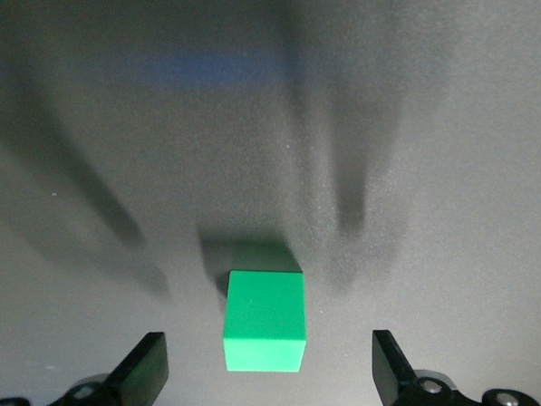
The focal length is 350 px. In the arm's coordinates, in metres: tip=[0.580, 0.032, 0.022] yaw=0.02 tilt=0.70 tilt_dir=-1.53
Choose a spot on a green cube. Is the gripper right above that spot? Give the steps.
Green cube: at (265, 330)
Spot straight below the gripper: (270, 354)
Gap right in the image ≈ -0.001 m
Gap up in the image ≈ 0.025 m
Image right, in the arm's axes = (cos(yaw), sin(yaw)) = (cos(0.02), sin(0.02)) = (1.000, 0.020)
Image up, in the arm's axes = (-sin(yaw), cos(yaw)) = (-0.020, 1.000)
Move = gap right × image right + gap up × image up = -0.001 × (1.000, 0.020) + 0.025 × (-0.020, 1.000) = (-0.002, 0.025) m
Goal = tip + move = (0.580, 0.032) + (-0.002, 0.025) = (0.578, 0.057) m
Distance to move = √((-0.002)² + 0.025²) = 0.025 m
Lined up (within 0.02 m)? 0.025 ≥ 0.02, so no
